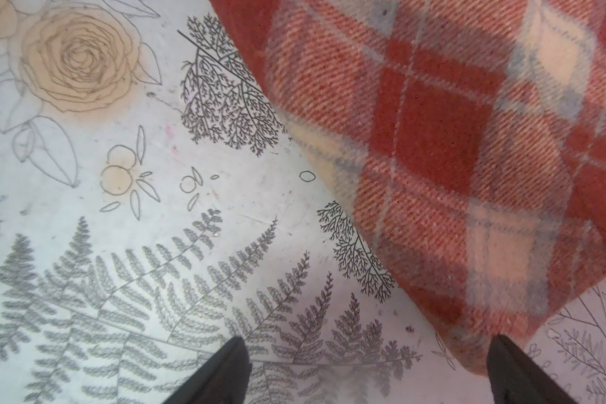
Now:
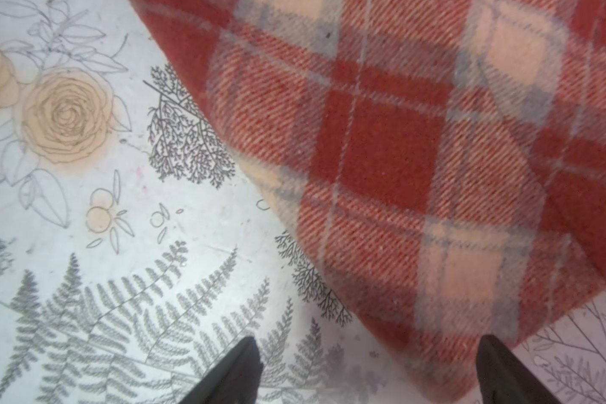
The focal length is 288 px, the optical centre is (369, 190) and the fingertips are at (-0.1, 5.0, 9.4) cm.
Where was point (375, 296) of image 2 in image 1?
[431, 271]
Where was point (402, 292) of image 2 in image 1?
[455, 268]
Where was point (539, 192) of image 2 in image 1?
[567, 182]
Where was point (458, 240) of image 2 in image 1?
[497, 222]
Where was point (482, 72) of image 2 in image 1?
[532, 67]
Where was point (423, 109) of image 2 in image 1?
[473, 96]
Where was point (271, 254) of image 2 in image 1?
[312, 228]
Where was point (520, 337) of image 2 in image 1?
[549, 313]
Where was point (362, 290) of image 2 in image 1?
[418, 264]
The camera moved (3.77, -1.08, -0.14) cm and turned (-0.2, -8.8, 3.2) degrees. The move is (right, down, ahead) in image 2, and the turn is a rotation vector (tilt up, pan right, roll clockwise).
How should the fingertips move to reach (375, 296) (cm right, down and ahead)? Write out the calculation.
Match in image 1: (431, 271)
Lens distortion: small
Corrected for the turn = (431, 271) rotated by (0.2, 8.8, -3.2) degrees = (484, 269)
Disparity in x = 484 - 375 = 109 px
Pixels from centre = 484 - 369 = 115 px
Depth = (focal length * move right - pixels from centre * move ahead) / disparity = (288 * 3.77 - 115 * (-0.14)) / 109 = (1085.76 - (-16.1)) / 109 = 1101.86 / 109 = 10.1 cm
Right of the camera ~ 0.2 cm
Down from the camera ~ 3.5 cm
From the fingertips = (right, down, depth) - fingertips = (0.2, 3.5, 10.1) - (-0.1, 5.0, 9.4) = (0.3, -1.5, 0.7) cm
If I closed now, would that point be between the fingertips? maybe
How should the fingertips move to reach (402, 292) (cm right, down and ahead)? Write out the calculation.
Match in image 1: (455, 268)
Lens distortion: small
Corrected for the turn = (455, 268) rotated by (0.2, 8.8, -3.2) degrees = (510, 265)
Disparity in x = 510 - 402 = 108 px
Pixels from centre = 510 - 369 = 141 px
Depth = (focal length * move right - pixels from centre * move ahead) / disparity = (288 * 3.77 - 141 * (-0.14)) / 108 = (1085.76 - (-19.74)) / 108 = 1105.5 / 108 = 10.2 cm
Right of the camera ~ 1.2 cm
Down from the camera ~ 3.4 cm
From the fingertips = (right, down, depth) - fingertips = (1.2, 3.4, 10.2) - (-0.1, 5.0, 9.4) = (1.3, -1.6, 0.8) cm
If I closed now, would that point be between the fingertips? maybe
